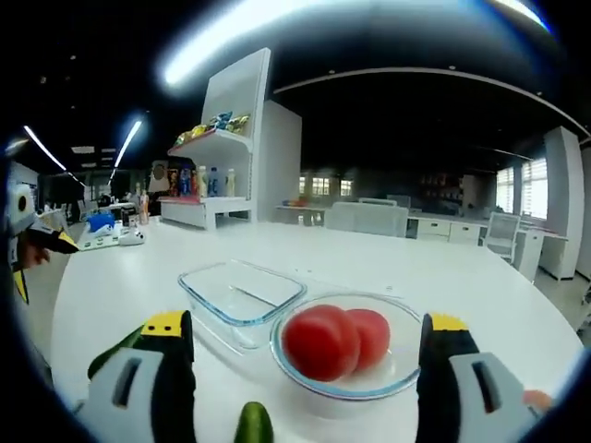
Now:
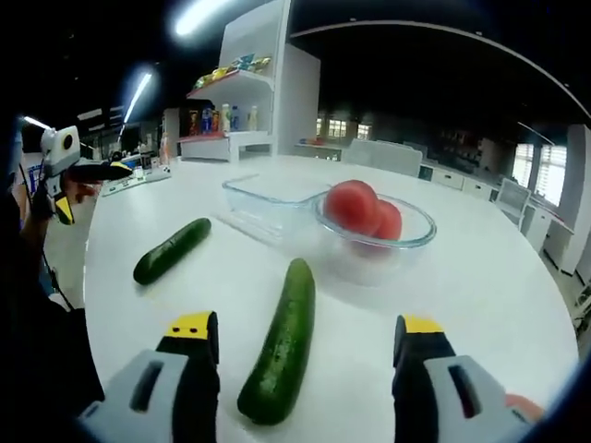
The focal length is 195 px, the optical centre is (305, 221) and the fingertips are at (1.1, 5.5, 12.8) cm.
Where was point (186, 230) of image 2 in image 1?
[138, 334]
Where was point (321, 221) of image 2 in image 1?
[279, 361]
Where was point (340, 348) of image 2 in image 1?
out of view
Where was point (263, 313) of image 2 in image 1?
out of view
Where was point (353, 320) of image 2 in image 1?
out of view
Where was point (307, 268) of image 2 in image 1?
[263, 416]
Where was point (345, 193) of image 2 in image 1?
[308, 328]
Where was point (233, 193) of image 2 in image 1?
[189, 295]
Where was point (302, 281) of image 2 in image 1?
[256, 437]
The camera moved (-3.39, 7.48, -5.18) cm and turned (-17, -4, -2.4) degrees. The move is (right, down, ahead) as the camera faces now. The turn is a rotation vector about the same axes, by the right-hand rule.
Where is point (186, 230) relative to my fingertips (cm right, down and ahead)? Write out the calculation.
In image 1: (138, 334)
Lens distortion: too large to triangulate
Depth by eye ≈ 24.1 cm
Right of the camera ≈ -17.2 cm
Down from the camera ≈ 1.2 cm
From the fingertips = (right, down, depth) − fingertips = (-17.2, 1.2, 24.1) − (1.1, 5.5, 12.8) = (-18.3, -4.3, 11.3) cm
Between the fingers? no
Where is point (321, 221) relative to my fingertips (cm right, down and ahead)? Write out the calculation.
In image 1: (279, 361)
Lens distortion: too large to triangulate
Depth by eye ≈ 21.4 cm
Right of the camera = (x − centre x) × depth ÷ focal length = (321 − 305) × 21.4 ÷ 195 = 1.8 cm
Down from the camera = (y − centre y) × depth ÷ focal length = (221 − 221) × 21.4 ÷ 195 = 0.0 cm
From the fingertips = (right, down, depth) − fingertips = (1.8, 0.0, 21.4) − (1.1, 5.5, 12.8) = (0.7, -5.5, 8.6) cm
Between the fingers? no
